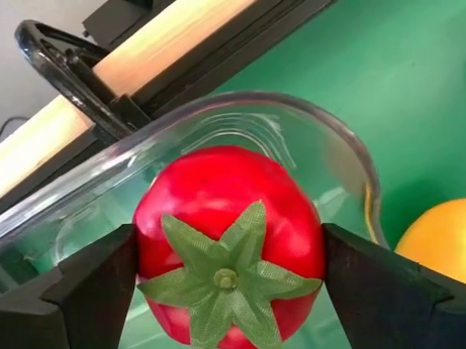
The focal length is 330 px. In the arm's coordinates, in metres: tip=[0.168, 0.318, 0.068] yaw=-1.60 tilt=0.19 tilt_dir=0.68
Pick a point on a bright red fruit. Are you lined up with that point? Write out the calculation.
Bright red fruit: at (228, 247)
Spot straight below the gripper: (231, 241)
Gap right in the picture: about 0.000 m
Gap up in the picture: about 0.007 m
Picture right, in the arm's axes = (cos(yaw), sin(yaw)) = (cos(-1.60), sin(-1.60)) = (-0.029, -1.000)
Picture up, in the arm's axes = (-sin(yaw), cos(yaw)) = (1.000, -0.029)
Move = gap right * picture right + gap up * picture up = 0.000 * (-0.029, -1.000) + 0.007 * (1.000, -0.029) = (0.007, 0.000) m
Target = tip + move = (0.168, 0.318) + (0.007, 0.000) = (0.175, 0.318) m
Length of the move = sqrt(0.007^2 + 0.000^2) = 0.007 m
Lined up (within 0.02 m)? 0.007 < 0.02, so yes
